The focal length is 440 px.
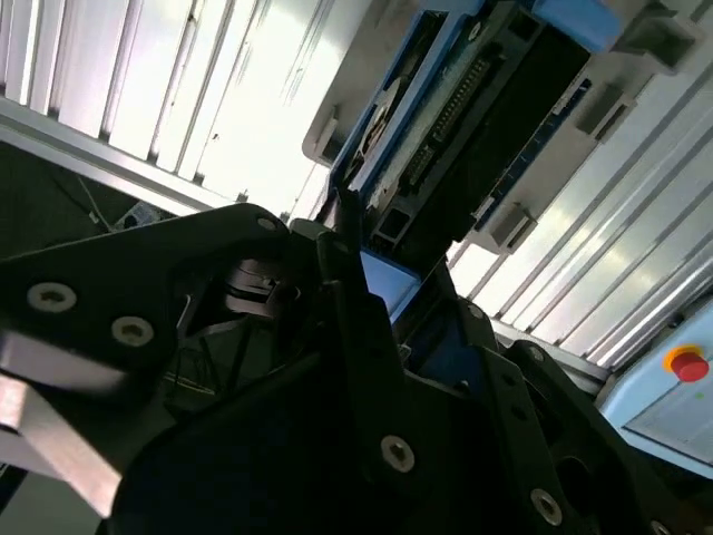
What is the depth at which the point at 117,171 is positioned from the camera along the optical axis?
1.222 ft

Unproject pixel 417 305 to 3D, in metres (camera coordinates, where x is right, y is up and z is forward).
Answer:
(0.020, -0.013, 0.141)

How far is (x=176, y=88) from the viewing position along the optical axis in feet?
1.113

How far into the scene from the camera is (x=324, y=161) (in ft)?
1.180

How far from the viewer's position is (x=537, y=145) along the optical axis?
0.333 metres

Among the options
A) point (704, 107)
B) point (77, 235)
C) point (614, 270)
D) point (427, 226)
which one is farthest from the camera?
point (77, 235)

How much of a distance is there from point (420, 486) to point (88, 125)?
1.289 ft

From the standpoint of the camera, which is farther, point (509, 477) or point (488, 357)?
point (488, 357)

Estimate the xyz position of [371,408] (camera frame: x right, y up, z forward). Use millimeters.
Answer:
(3, -22, 69)

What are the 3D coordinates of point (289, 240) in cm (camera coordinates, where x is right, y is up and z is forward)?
(-1.6, 0.6, 10.9)

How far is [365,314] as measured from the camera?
0.292ft

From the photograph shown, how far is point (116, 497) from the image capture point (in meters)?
0.054

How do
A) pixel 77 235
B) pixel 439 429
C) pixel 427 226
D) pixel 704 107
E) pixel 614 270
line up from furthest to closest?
1. pixel 77 235
2. pixel 614 270
3. pixel 704 107
4. pixel 427 226
5. pixel 439 429

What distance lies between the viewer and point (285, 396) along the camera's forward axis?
75 millimetres

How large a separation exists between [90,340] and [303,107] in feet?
1.037

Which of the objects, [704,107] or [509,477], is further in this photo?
[704,107]

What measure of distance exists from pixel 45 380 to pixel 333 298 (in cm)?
4.9

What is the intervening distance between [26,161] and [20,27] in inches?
43.71

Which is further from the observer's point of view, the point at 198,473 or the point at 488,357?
the point at 488,357

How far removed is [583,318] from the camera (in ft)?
1.496

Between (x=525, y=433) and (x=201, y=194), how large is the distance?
35.6 centimetres

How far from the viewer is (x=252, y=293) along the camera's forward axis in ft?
0.349

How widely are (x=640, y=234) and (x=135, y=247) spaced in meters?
0.445
